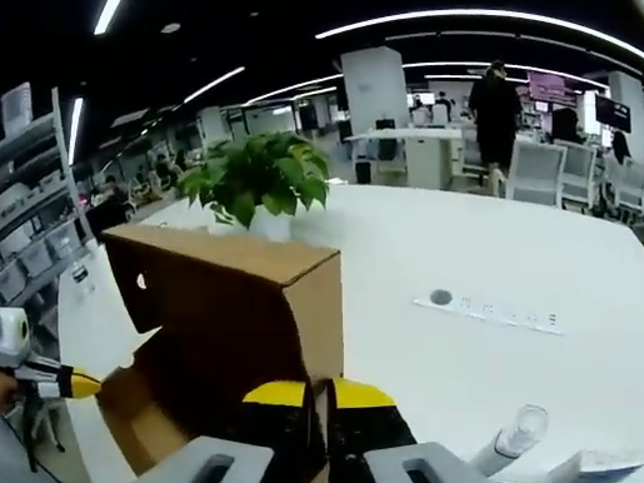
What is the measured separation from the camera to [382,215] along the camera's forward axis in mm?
761

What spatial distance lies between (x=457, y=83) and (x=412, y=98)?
1.258 metres

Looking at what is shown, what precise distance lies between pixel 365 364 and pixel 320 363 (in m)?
0.262

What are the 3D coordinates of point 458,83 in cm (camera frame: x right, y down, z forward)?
(319.5, -375.4, 480.6)

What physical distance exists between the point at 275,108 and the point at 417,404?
6253 millimetres

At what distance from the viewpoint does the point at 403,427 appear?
0.208ft

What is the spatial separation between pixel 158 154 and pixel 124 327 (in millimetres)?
6184

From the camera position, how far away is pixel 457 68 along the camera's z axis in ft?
15.198

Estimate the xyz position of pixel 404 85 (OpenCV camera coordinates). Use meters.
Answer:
(1.716, -3.255, 4.633)

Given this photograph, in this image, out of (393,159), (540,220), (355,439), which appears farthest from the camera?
(393,159)

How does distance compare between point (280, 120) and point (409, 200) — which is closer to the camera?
point (409, 200)

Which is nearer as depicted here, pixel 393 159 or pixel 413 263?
pixel 413 263

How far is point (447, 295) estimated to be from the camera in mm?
414

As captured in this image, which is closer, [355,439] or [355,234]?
[355,439]

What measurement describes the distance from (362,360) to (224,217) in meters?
0.473

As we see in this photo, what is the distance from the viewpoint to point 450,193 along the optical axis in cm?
86.0

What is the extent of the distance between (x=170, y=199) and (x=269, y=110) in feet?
9.975

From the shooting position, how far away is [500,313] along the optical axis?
1.132ft

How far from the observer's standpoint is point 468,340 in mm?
318

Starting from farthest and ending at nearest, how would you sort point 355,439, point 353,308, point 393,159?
point 393,159
point 353,308
point 355,439

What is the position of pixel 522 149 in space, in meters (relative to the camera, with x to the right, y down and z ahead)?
(1.352, -0.640, 1.336)

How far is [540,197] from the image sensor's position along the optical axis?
1.445m

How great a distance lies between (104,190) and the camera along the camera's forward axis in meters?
4.058
